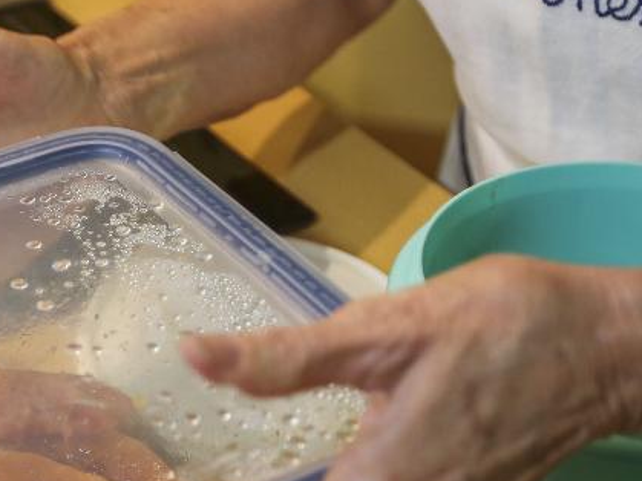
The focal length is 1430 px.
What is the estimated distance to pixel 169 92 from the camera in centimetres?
90

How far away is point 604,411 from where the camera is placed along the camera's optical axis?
0.53 meters

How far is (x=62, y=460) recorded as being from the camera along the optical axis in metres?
0.53

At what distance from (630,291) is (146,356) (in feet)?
0.59

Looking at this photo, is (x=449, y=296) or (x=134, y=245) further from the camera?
(x=134, y=245)

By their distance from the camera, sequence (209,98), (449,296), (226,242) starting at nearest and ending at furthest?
(449,296) < (226,242) < (209,98)

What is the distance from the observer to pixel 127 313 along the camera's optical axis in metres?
0.57

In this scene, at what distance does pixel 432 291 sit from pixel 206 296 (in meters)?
0.12

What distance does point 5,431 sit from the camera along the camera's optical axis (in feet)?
1.73

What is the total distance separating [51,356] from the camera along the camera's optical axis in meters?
0.56

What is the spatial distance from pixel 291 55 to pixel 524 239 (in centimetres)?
33

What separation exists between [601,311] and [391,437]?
0.31 feet

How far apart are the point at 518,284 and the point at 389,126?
80 cm

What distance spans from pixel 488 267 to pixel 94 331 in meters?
0.16

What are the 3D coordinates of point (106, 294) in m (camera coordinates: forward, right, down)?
(0.58, -0.09, 0.02)

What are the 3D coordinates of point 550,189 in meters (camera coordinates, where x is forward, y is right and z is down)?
(0.71, 0.11, -0.02)

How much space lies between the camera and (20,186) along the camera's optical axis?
63cm

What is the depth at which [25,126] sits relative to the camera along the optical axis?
800 millimetres

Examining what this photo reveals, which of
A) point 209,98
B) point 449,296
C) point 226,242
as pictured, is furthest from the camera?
point 209,98

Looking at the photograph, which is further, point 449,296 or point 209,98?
point 209,98

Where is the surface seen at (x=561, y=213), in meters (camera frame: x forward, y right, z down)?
(0.72, 0.11, -0.01)

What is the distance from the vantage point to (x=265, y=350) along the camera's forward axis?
453 millimetres
